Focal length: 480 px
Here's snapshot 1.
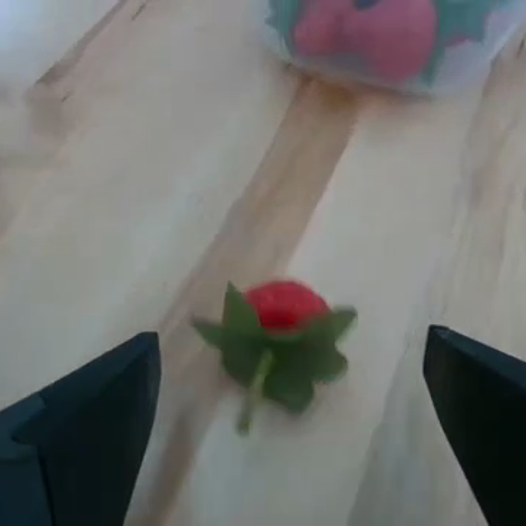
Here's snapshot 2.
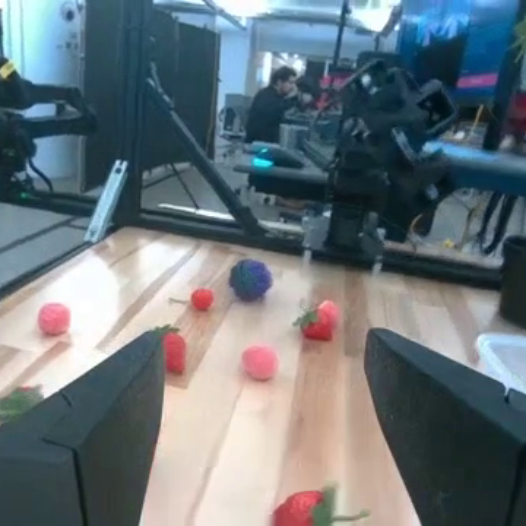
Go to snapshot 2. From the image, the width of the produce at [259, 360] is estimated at 3.3 cm.
